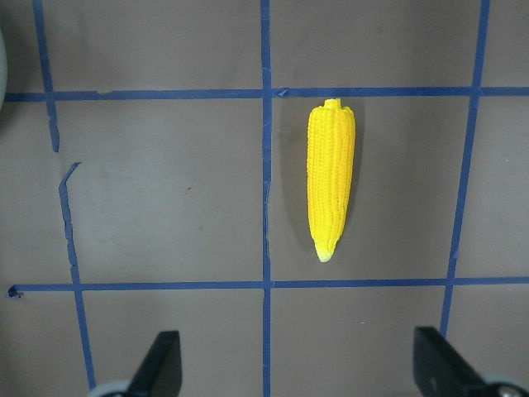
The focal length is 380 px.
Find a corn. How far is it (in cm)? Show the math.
Position in the image: (331, 121)
Endpoints: (327, 261), (332, 99)
Size in pixels = √((332 − 327)² + (261 − 99)²) = 162 px
Physical size ≈ 18.4 cm
Depth = focal length × physical size / size in pixels = 380 × 18.4 / 162 = 43.2 cm
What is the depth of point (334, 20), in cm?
41.0
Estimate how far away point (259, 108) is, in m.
0.433
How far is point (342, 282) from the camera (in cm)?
49.2
